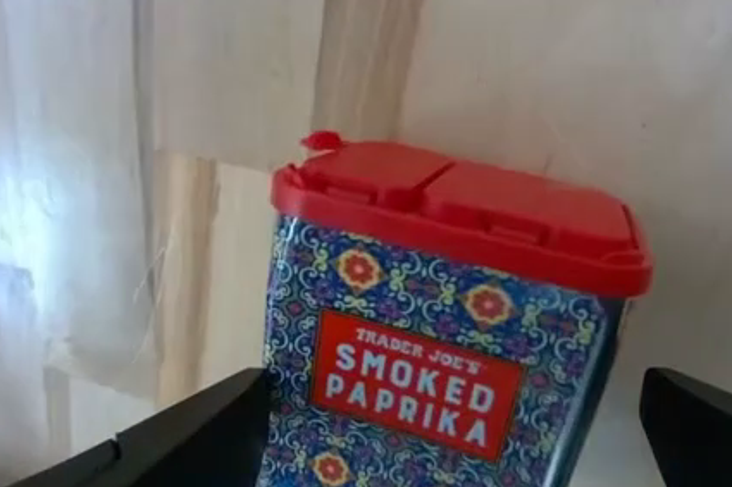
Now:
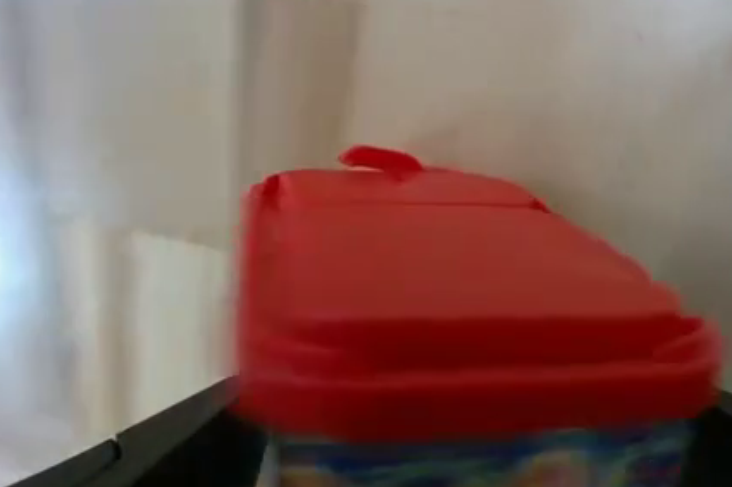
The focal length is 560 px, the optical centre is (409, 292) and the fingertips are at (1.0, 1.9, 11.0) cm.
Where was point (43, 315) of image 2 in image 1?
[138, 238]
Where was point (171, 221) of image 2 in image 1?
[251, 151]
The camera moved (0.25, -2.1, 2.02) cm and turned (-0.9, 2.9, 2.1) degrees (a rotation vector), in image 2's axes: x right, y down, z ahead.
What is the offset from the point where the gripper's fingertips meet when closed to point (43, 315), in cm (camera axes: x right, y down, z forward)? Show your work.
In image 1: (138, 238)
Lens distortion: small
With the camera's turn undone = (138, 238) rotated by (0.9, -2.9, -2.1) degrees = (100, 238)
Parallax in y = 238 - 315 = -77 px
Pixels from centre = 238 - 292 = -54 px
Depth = (focal length × move down - pixels from centre × move ahead) / parallax = (560 × (-2.1) - (-54) × 2.02) / (-77) = (-1176 - (-109.08)) / (-77) = -1066.92 / (-77) = 13.9 cm
Right of the camera = (x - centre x) × depth / focal length = (43 - 409) × 13.9 / 560 = -9.1 cm
Down from the camera = (y - centre y) × depth / focal length = (315 - 292) × 13.9 / 560 = 0.6 cm
From the fingertips = (right, down, depth) - fingertips = (-9.1, 0.6, 13.9) - (1.0, 1.9, 11.0) = (-10.1, -1.3, 2.9) cm
Would closing now pinch that exact spot? no
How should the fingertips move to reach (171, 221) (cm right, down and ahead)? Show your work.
In image 1: (251, 151)
Lens distortion: small
With the camera's turn undone = (251, 151) rotated by (0.9, -2.9, -2.1) degrees = (214, 146)
Parallax in y = 146 - 221 = -75 px
Pixels from centre = 146 - 292 = -146 px
Depth = (focal length × move down - pixels from centre × move ahead) / parallax = (560 × (-2.1) - (-146) × 2.02) / (-75) = (-1176 - (-294.92)) / (-75) = -881.08 / (-75) = 11.7 cm
Right of the camera = (x - centre x) × depth / focal length = (171 - 409) × 11.7 / 560 = -5.0 cm
Down from the camera = (y - centre y) × depth / focal length = (221 - 292) × 11.7 / 560 = -1.5 cm
From the fingertips = (right, down, depth) - fingertips = (-5.0, -1.5, 11.7) - (1.0, 1.9, 11.0) = (-6.0, -3.4, 0.7) cm
Would closing now pinch that exact spot? no
